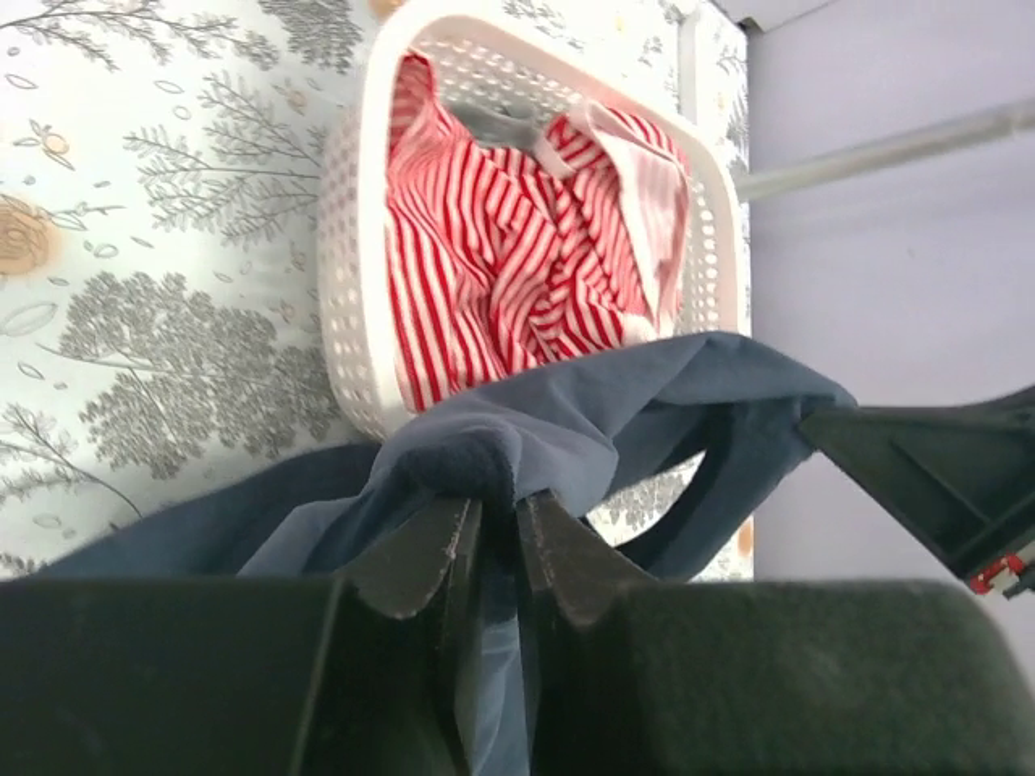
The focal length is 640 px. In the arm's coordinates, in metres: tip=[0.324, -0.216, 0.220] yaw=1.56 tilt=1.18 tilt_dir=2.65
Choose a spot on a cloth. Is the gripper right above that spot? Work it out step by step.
Cloth: at (576, 429)
Spot straight below the gripper: (171, 458)
Offset right in the picture ≈ 0.057 m
Offset up in the picture ≈ 0.012 m
Picture right, in the arm's axes = (cos(yaw), sin(yaw)) = (cos(1.56), sin(1.56)) = (0.011, 1.000)
Picture up, in the arm's axes = (-sin(yaw), cos(yaw)) = (-1.000, 0.011)
Move = offset right × picture right + offset up × picture up = 0.057 × (0.011, 1.000) + 0.012 × (-1.000, 0.011) = (-0.011, 0.057) m
New position = tip + move = (0.324, -0.216) + (-0.011, 0.057) = (0.313, -0.159) m
Distance to move = √((-0.011)² + 0.057²) = 0.058 m
Lined up (within 0.02 m)? 0.058 ≥ 0.02, so no
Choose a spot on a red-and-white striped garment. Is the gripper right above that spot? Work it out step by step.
Red-and-white striped garment: at (529, 262)
Spot straight below the gripper: (171, 458)
Offset right in the picture ≈ 0.160 m
Offset up in the picture ≈ 0.111 m
Picture right, in the arm's axes = (cos(yaw), sin(yaw)) = (cos(1.56), sin(1.56)) = (0.011, 1.000)
Picture up, in the arm's axes = (-sin(yaw), cos(yaw)) = (-1.000, 0.011)
Move = offset right × picture right + offset up × picture up = 0.160 × (0.011, 1.000) + 0.111 × (-1.000, 0.011) = (-0.109, 0.161) m
New position = tip + move = (0.324, -0.216) + (-0.109, 0.161) = (0.215, -0.055) m
Distance to move = √((-0.109)² + 0.161²) = 0.194 m
Lined up (within 0.02 m)? 0.194 ≥ 0.02, so no
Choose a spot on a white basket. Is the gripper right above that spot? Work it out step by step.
White basket: at (487, 60)
Spot straight below the gripper: (171, 458)
Offset right in the picture ≈ 0.117 m
Offset up in the picture ≈ 0.209 m
Picture right, in the arm's axes = (cos(yaw), sin(yaw)) = (cos(1.56), sin(1.56)) = (0.011, 1.000)
Picture up, in the arm's axes = (-sin(yaw), cos(yaw)) = (-1.000, 0.011)
Move = offset right × picture right + offset up × picture up = 0.117 × (0.011, 1.000) + 0.209 × (-1.000, 0.011) = (-0.208, 0.119) m
New position = tip + move = (0.324, -0.216) + (-0.208, 0.119) = (0.116, -0.097) m
Distance to move = √((-0.208)² + 0.119²) = 0.240 m
Lined up (within 0.02 m)? 0.240 ≥ 0.02, so no
